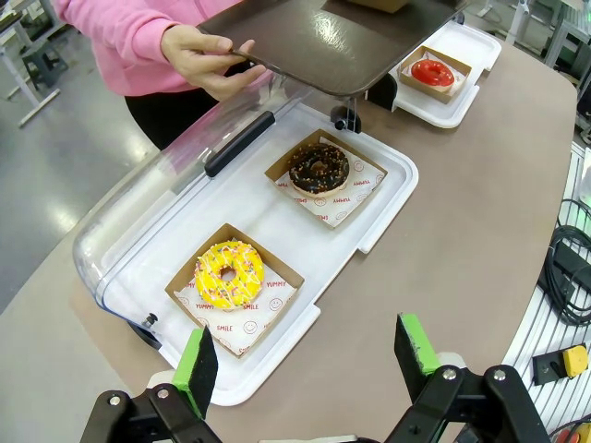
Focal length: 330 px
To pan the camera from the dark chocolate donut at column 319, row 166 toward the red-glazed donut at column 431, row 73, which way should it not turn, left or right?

Left.

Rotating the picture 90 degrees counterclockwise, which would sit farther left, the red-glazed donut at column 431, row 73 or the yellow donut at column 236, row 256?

The red-glazed donut.

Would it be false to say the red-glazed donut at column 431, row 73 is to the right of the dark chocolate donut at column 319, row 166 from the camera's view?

No.

